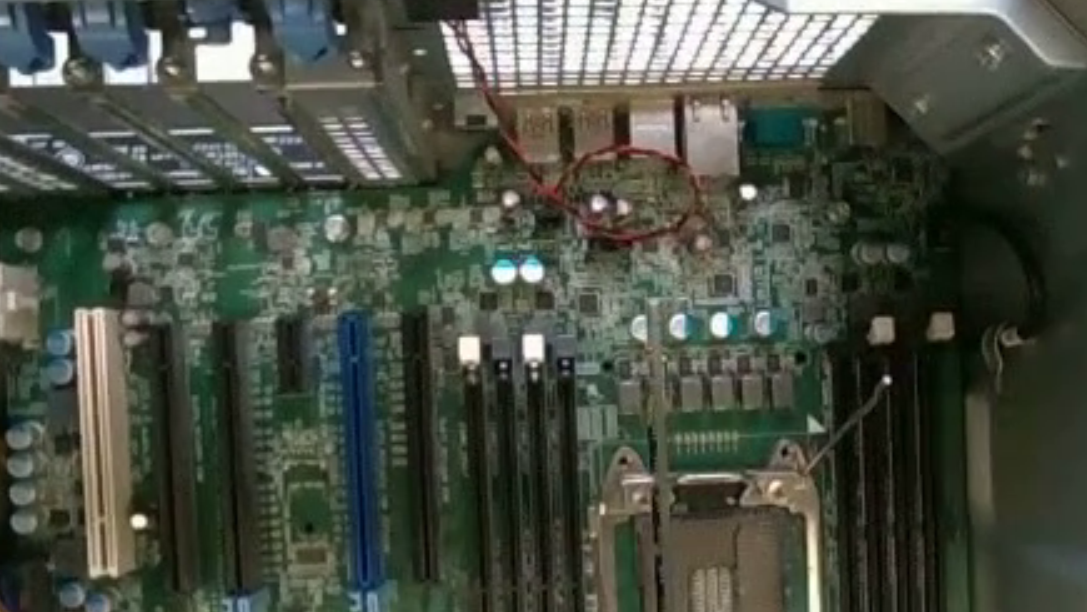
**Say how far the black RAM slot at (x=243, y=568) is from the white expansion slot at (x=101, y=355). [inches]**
I get 3.2 inches.

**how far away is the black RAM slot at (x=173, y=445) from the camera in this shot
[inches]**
The camera is 12.6 inches from the black RAM slot at (x=173, y=445).

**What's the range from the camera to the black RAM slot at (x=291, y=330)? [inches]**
The camera is 12.7 inches from the black RAM slot at (x=291, y=330).

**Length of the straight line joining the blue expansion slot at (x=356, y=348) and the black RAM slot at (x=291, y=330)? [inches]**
Estimated: 0.9 inches.

